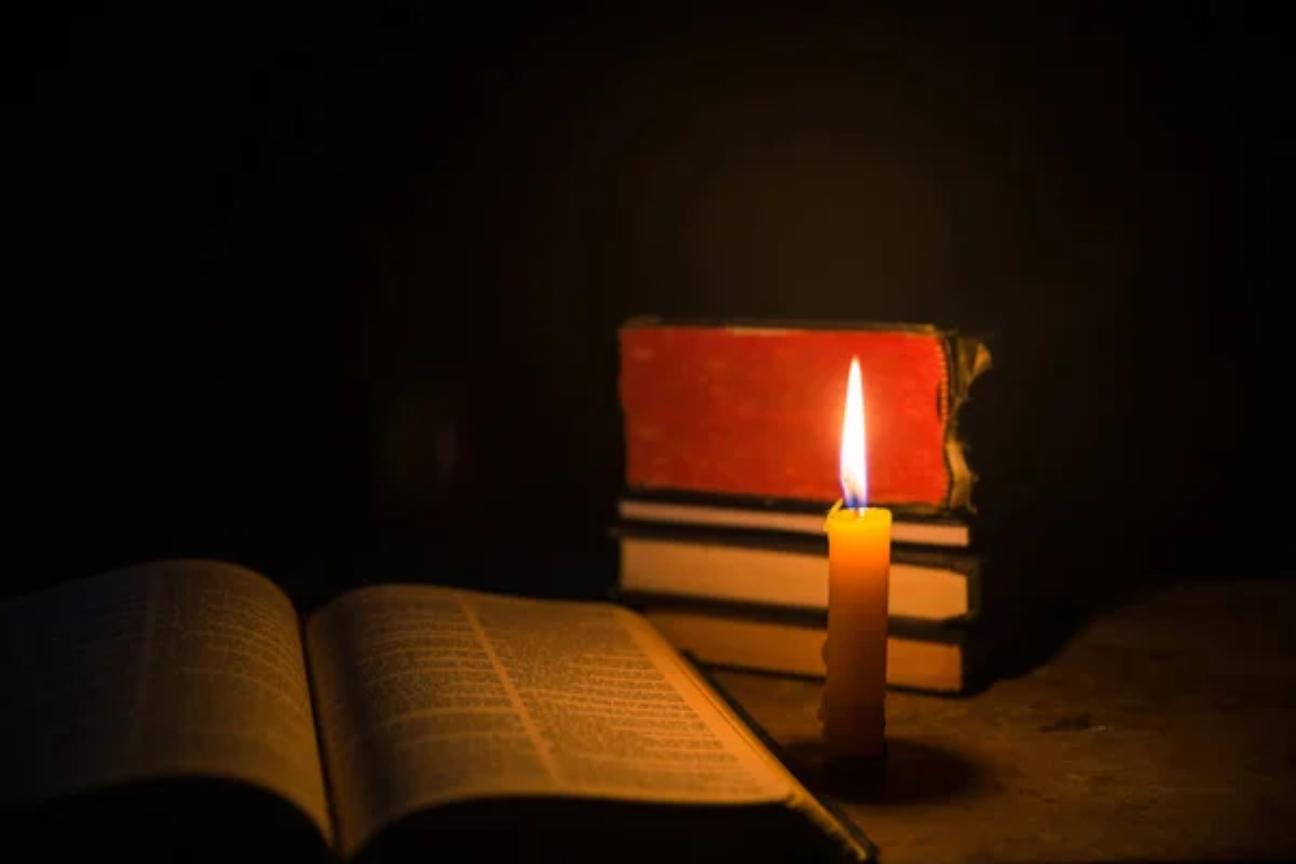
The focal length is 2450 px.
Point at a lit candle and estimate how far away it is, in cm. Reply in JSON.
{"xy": [854, 601], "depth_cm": 96.2}
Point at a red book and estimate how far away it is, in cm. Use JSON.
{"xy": [793, 411], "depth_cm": 112.1}
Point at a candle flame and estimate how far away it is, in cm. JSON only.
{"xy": [854, 443], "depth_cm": 98.0}
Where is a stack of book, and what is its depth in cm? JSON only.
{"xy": [783, 484], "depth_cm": 112.6}
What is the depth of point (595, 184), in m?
1.39
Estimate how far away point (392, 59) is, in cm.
137.1
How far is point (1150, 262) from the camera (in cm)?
131.8
